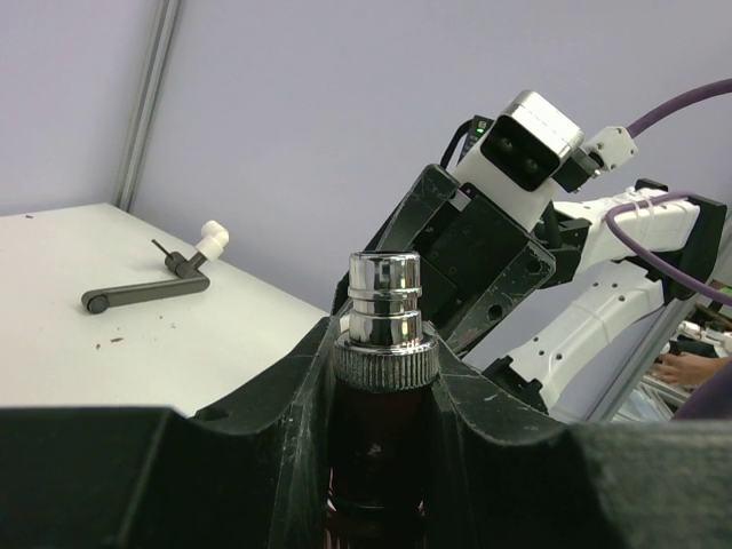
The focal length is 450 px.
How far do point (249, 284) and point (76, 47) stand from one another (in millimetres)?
450

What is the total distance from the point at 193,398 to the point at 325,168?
477 millimetres

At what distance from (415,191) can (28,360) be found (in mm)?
442

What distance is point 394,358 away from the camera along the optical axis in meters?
0.108

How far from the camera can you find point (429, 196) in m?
0.251

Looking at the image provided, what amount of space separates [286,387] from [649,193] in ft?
1.701

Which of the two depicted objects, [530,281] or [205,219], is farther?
[205,219]

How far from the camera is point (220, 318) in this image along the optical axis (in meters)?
0.666

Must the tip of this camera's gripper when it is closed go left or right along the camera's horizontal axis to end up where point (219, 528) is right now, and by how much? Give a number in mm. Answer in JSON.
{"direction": "left", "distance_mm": 18}

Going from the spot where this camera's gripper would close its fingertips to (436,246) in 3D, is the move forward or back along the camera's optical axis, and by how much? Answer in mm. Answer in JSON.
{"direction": "forward", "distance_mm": 121}

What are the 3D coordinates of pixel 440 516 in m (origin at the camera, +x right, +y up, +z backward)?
(0.013, -0.045, -0.084)

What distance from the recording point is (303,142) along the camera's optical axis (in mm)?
814

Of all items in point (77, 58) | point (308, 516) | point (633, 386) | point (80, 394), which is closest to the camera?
point (308, 516)

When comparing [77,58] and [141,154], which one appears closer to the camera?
[77,58]

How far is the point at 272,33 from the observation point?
0.778 metres

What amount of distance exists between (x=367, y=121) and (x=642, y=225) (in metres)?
0.490

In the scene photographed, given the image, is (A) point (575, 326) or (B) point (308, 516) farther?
(A) point (575, 326)

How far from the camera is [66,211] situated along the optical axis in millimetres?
772

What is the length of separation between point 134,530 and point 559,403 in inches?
36.26

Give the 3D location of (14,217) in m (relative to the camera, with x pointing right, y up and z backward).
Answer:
(-0.552, 0.088, -0.681)

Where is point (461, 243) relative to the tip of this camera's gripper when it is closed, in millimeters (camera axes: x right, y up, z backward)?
(52, 38, -116)

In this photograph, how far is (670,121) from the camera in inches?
27.03

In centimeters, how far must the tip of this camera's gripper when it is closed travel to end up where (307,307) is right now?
68.5

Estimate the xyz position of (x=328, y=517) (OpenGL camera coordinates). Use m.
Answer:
(-0.011, -0.063, -0.116)

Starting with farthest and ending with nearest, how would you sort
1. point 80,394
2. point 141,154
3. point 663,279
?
1. point 141,154
2. point 663,279
3. point 80,394

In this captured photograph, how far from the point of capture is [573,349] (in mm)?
506

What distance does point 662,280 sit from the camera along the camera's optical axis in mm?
502
